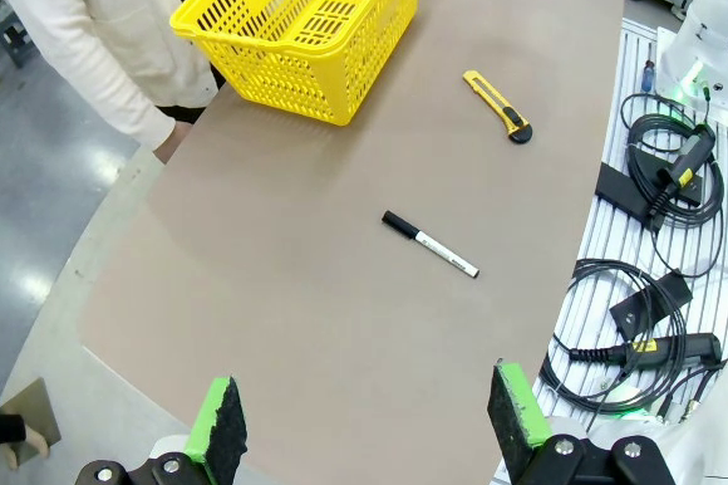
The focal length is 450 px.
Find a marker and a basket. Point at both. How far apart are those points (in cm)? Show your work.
Marker: at (392, 219), depth ≈ 55.8 cm
Basket: at (303, 20), depth ≈ 73.1 cm
Difference in the image plane ≈ 38.3 cm
Depth difference = 73.1 - 55.8 = 17.3 cm
Distance = √(difference in the image plane² + depth difference²) = √(38.3² + 17.3²) = 42.0 cm
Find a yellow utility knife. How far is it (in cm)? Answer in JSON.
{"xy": [520, 131], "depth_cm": 57.9}
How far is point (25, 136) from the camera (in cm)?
213.7
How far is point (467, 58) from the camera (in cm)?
65.7
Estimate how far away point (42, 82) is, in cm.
231.9
